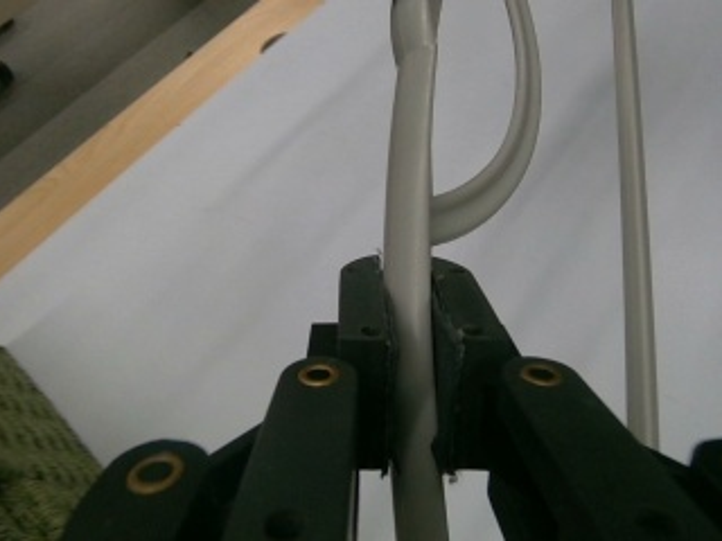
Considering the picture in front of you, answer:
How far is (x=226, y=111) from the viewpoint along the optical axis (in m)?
0.436

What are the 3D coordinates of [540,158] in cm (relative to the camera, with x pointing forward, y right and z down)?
(36.4, 13.3, -8.3)

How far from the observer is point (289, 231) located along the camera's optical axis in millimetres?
362

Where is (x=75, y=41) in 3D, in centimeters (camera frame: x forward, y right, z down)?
(161.7, -96.0, -77.1)

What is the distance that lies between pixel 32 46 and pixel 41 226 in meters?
1.647

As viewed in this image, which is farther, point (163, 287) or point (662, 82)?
point (662, 82)

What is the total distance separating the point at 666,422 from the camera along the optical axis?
26.4cm

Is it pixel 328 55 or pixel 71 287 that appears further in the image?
pixel 328 55

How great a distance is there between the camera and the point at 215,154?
0.412 m

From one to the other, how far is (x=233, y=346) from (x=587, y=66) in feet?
1.166

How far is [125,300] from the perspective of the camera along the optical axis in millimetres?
352

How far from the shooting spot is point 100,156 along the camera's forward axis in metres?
0.459

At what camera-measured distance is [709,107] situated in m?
0.363

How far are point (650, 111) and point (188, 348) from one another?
378 millimetres

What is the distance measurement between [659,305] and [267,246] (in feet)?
0.850

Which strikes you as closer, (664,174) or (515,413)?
(515,413)

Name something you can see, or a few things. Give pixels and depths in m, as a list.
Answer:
- grey rod (411, 280): 0.088 m

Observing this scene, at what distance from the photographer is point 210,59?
1.668 feet
